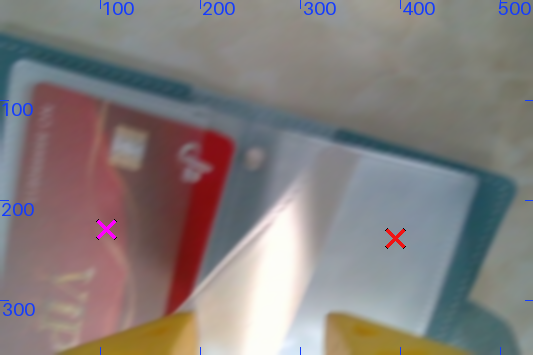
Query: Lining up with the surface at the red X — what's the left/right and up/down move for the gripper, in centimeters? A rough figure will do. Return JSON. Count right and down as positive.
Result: {"right_cm": 4, "down_cm": -1}
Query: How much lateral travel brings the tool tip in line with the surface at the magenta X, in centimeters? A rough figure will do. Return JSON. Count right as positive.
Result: {"right_cm": -4}
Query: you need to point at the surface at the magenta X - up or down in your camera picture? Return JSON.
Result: {"value": "up"}
